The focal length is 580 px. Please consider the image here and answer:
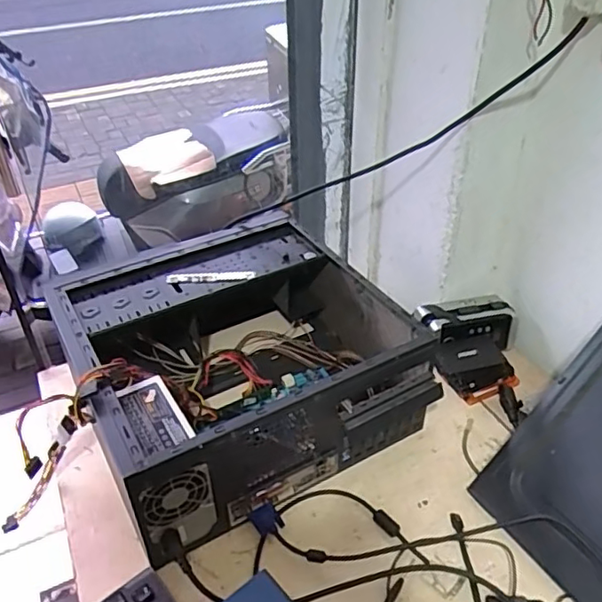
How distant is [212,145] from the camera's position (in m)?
2.016

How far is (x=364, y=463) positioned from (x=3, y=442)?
1316mm

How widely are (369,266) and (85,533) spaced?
660mm

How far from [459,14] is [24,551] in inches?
60.42

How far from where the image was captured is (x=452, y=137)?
78.4cm

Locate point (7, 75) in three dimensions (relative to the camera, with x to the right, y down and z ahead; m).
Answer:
(-0.672, -0.516, 1.334)

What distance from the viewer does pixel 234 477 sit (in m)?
0.666

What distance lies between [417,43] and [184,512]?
0.659 metres

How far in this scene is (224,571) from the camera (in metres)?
0.672

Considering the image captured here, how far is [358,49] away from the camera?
0.902 meters

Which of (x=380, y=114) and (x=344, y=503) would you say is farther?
(x=380, y=114)

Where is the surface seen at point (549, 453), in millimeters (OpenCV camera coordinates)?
(301, 185, 707)

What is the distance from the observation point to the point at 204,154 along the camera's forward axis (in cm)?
200.5

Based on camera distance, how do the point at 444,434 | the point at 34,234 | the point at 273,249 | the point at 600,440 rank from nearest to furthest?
the point at 600,440 → the point at 444,434 → the point at 273,249 → the point at 34,234

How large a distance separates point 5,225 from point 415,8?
1.264 m

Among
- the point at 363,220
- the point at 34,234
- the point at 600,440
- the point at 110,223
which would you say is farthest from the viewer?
the point at 110,223

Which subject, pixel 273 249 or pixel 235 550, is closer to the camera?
pixel 235 550

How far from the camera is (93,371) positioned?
2.159 feet

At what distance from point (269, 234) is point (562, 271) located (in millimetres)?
440

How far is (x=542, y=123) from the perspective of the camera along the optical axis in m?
0.782

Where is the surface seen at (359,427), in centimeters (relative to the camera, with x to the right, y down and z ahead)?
(7.1, 15.4, 71.1)

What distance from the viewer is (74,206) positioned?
204.7 centimetres

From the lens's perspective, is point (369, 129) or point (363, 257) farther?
point (363, 257)
